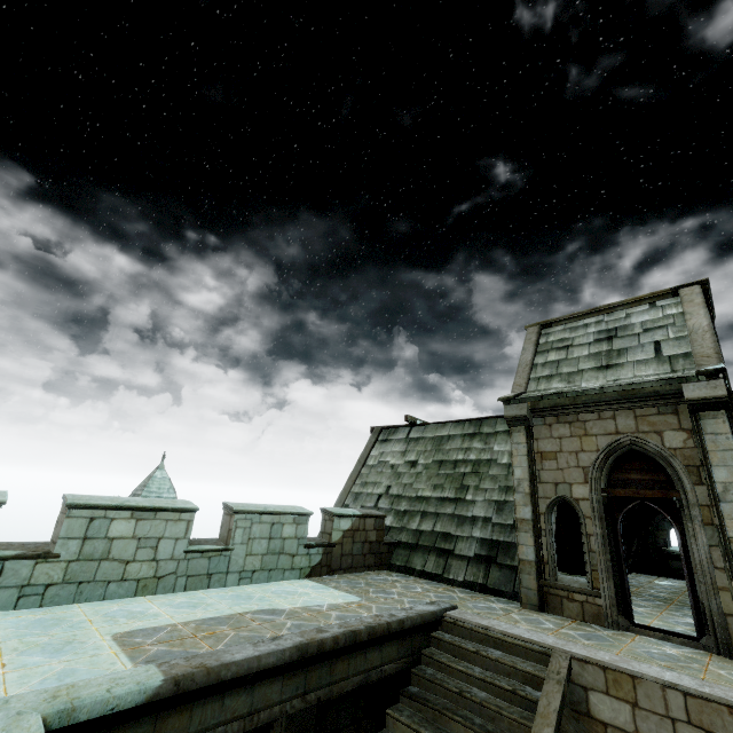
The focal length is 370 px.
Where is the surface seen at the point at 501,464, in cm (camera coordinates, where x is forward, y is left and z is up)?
(1252, -460, -335)

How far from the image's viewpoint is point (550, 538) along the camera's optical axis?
8602 millimetres

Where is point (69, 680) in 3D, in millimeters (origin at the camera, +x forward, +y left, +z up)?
(3998, 3242, -3430)

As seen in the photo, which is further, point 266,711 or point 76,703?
point 266,711

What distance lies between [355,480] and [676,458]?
38.4 ft

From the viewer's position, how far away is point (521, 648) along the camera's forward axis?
6453mm

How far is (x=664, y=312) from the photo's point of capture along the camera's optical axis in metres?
9.90

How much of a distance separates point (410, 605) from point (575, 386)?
668 centimetres

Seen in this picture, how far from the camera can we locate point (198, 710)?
427 cm

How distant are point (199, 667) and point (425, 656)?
14.8 ft

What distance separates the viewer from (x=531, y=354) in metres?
11.5

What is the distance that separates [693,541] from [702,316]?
5.29 metres

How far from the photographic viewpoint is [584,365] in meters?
9.97

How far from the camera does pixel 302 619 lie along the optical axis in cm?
657

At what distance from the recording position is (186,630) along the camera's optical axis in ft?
18.5

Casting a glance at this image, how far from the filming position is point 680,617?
28.5 ft

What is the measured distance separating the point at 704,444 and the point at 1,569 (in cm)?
1265

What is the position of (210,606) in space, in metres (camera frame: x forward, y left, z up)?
(6.87, 2.93, -4.50)

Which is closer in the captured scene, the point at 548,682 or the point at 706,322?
the point at 548,682

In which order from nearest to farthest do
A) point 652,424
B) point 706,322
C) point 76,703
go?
1. point 76,703
2. point 652,424
3. point 706,322

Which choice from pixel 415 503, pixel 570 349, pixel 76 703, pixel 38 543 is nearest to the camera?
pixel 76 703

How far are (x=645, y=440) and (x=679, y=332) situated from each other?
323 centimetres

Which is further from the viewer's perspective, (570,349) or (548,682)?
(570,349)
